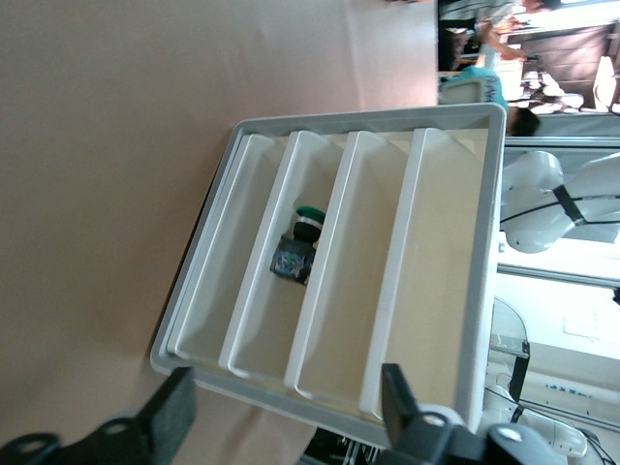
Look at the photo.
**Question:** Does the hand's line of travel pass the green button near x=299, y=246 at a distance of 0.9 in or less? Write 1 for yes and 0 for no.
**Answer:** 0

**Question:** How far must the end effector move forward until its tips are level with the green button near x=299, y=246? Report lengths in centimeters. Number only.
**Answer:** 22.0

